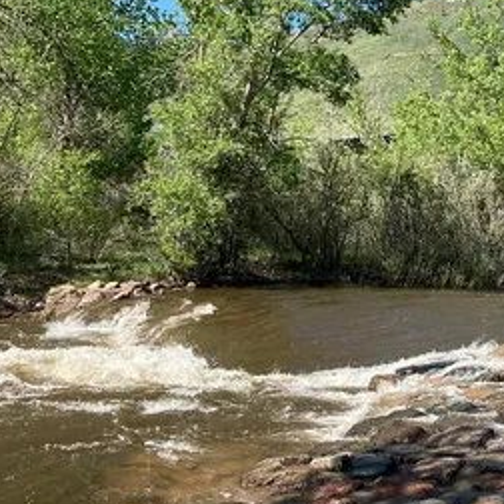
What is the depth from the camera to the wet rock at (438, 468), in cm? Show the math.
Opposite edges: (418, 477), (464, 462)
Real size parallel to the image plane: about 37.8 cm
Size in the image = sqrt((464 - 418)^2 + (477 - 462)^2) = 48 px
Focal length: about 890 px
Depth = focal length * real size / size in the image = 890 * 37.8 / 48 = 700.9 cm
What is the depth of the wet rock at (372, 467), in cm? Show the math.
Opposite edges: (348, 465), (394, 465)
Real size parallel to the image plane: about 36.8 cm
Size in the image = 394 - 348 = 46 px
Depth = focal length * real size / size in the image = 890 * 36.8 / 46 = 712.0 cm
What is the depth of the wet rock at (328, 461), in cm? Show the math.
Opposite edges: (309, 462), (350, 462)
Real size parallel to the image plane: about 33.7 cm
Size in the image = 350 - 309 = 41 px
Depth = focal length * real size / size in the image = 890 * 33.7 / 41 = 731.5 cm
